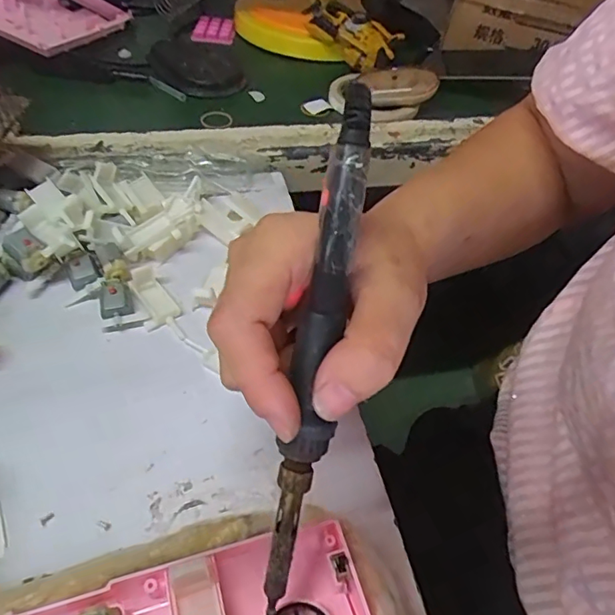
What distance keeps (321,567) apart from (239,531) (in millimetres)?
37

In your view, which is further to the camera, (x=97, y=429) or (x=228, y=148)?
(x=228, y=148)

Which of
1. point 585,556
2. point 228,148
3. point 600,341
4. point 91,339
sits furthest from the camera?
point 228,148

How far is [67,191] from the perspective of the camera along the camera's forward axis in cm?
38.0

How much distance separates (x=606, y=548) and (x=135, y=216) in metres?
0.358

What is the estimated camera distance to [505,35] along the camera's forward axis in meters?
0.591

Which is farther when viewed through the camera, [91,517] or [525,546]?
[525,546]

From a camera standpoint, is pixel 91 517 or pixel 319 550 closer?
pixel 319 550

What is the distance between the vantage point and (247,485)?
0.913 ft

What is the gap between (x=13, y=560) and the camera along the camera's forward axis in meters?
0.244

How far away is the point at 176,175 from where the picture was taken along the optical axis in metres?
0.427

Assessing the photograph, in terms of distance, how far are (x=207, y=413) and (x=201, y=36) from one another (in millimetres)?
496

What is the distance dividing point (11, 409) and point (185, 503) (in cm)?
11.3

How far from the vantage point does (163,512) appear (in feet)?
0.868

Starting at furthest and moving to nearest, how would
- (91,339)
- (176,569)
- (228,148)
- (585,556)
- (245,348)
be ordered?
(228,148)
(91,339)
(585,556)
(176,569)
(245,348)

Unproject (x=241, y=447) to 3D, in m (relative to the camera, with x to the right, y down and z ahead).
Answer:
(-0.037, 0.077, 0.292)

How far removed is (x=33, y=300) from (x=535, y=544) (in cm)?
33.9

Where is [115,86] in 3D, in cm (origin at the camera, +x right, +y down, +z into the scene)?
(-20.1, -23.2, 53.0)

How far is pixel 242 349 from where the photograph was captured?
17.2 cm

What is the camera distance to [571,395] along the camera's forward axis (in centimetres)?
27.1

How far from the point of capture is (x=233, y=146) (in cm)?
45.2

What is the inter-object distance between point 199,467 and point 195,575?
0.074 m

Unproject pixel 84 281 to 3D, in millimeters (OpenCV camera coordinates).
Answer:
(-148, -18, 341)
